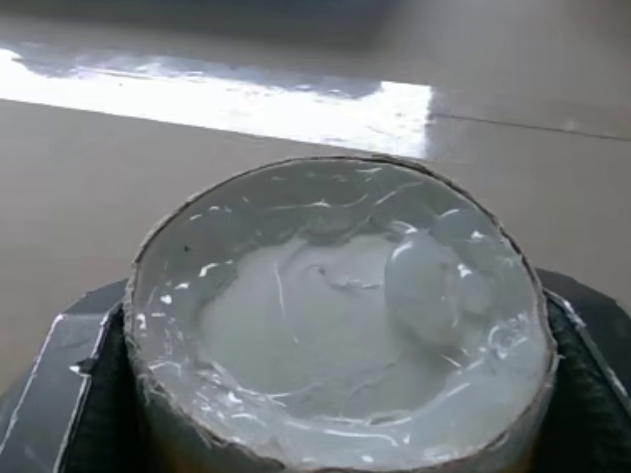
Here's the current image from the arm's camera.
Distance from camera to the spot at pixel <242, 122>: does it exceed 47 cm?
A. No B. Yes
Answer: A
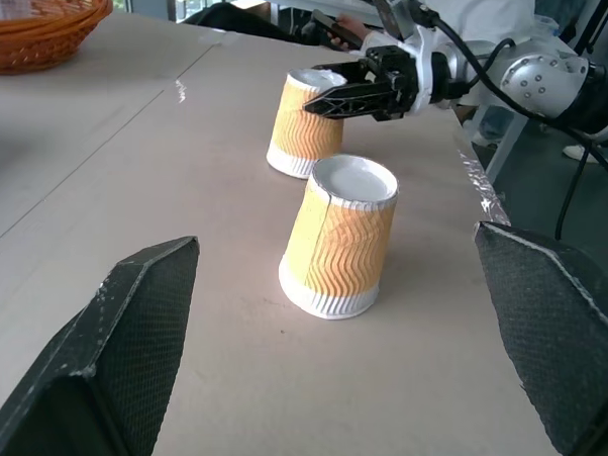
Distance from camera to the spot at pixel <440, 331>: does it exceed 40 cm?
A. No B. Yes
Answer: A
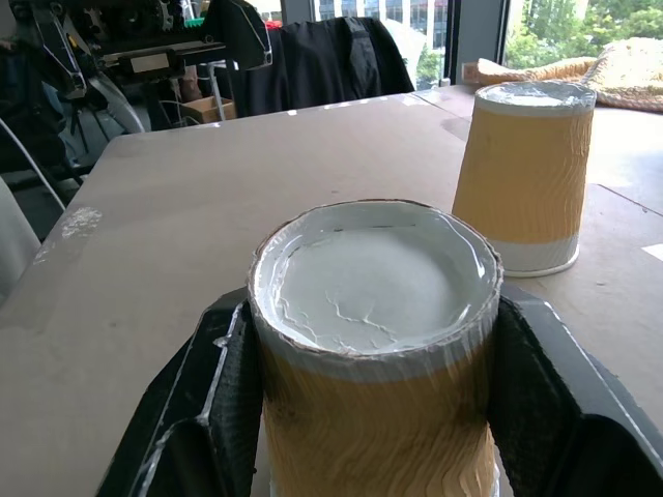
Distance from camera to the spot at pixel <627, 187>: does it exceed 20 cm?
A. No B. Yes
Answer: B
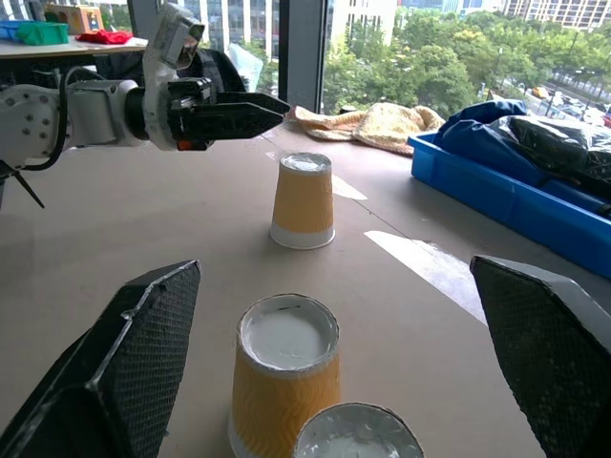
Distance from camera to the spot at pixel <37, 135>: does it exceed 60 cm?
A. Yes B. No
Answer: B
